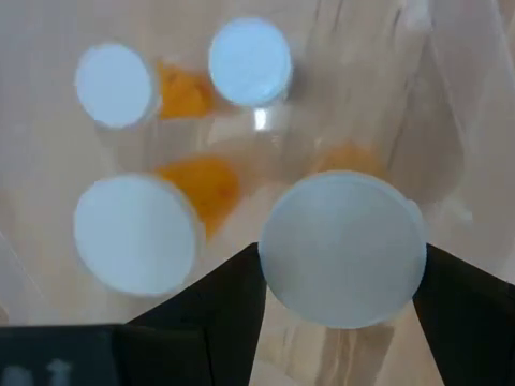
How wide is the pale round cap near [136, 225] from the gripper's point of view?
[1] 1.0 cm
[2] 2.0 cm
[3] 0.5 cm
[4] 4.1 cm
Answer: 4
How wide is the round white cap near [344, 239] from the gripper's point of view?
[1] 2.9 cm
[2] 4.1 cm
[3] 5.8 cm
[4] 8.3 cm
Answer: 2
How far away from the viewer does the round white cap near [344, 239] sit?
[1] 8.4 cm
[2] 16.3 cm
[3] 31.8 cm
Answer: 1
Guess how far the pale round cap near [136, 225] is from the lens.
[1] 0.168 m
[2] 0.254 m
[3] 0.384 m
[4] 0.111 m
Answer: 4
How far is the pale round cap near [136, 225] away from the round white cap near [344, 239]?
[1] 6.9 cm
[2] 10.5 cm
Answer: 1
